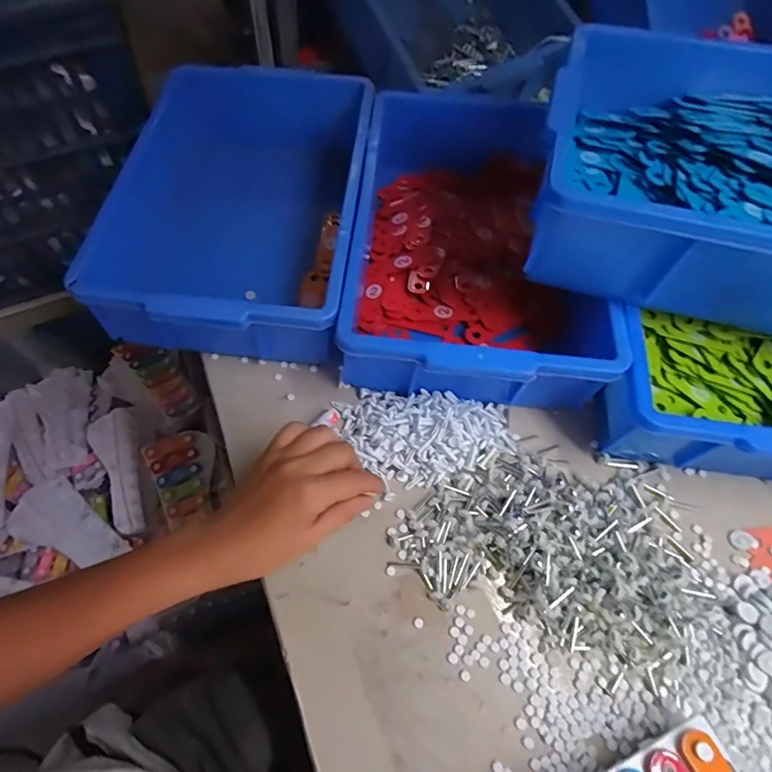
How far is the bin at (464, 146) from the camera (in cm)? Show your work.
Edge pixels: (483, 97), (483, 401)
Physical size ≈ 32.4 cm
Apparent size = 401 - 97 = 304 px
Focal length ≈ 470 px
Depth = focal length * physical size / apparent size = 470 * 32.4 / 304 = 50.1 cm
